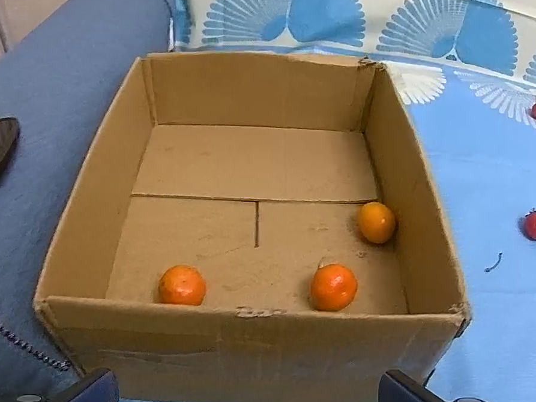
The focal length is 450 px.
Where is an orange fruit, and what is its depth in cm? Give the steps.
Position in the image: (335, 284)
Edge pixels: (310, 287), (357, 287)
Size in pixels = 357 - 310 = 47 px
True size ≈ 3.9 cm
Depth = focal length × true size / size in pixels = 450 × 3.9 / 47 = 37.3 cm
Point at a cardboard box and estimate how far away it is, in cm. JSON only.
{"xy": [238, 168], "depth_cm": 49.1}
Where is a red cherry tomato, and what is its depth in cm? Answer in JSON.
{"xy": [535, 225], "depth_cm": 45.3}
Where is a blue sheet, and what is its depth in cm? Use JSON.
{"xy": [498, 168], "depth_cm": 53.6}
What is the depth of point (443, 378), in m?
0.365
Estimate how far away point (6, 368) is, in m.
0.269
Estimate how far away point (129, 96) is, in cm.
44.1
